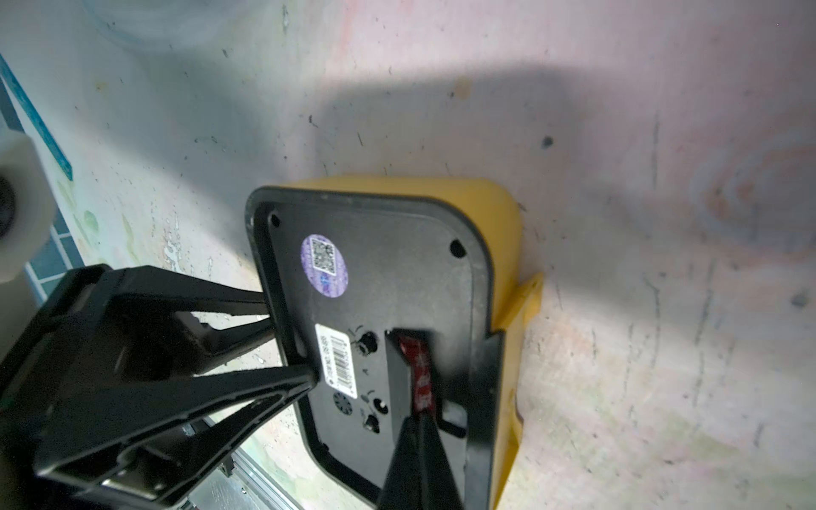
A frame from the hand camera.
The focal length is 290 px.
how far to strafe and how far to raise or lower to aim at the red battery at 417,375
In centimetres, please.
Right: 0.1 centimeters, up: 1.8 centimeters

